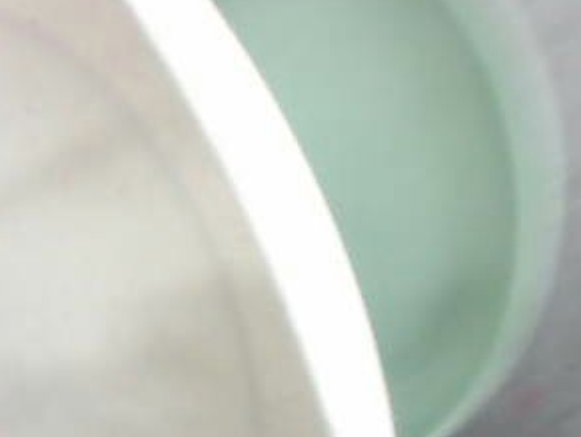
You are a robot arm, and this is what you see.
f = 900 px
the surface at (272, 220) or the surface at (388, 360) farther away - the surface at (388, 360)
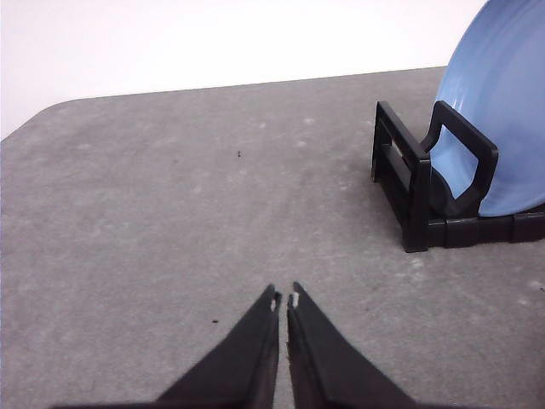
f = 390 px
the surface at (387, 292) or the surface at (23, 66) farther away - the surface at (23, 66)
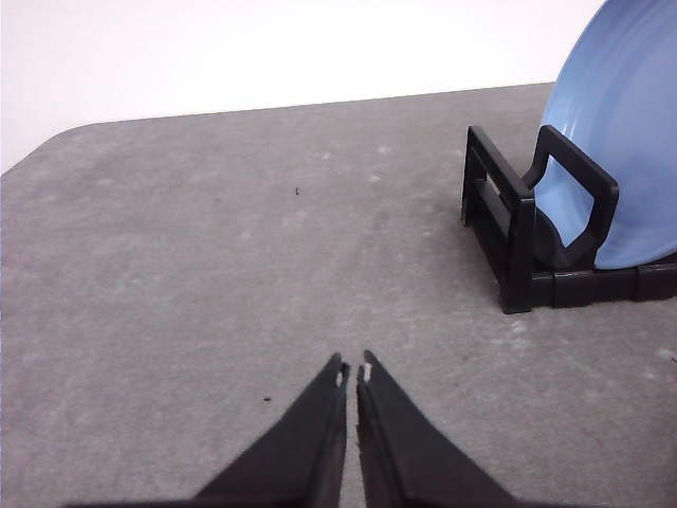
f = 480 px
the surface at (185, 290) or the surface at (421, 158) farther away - the surface at (421, 158)
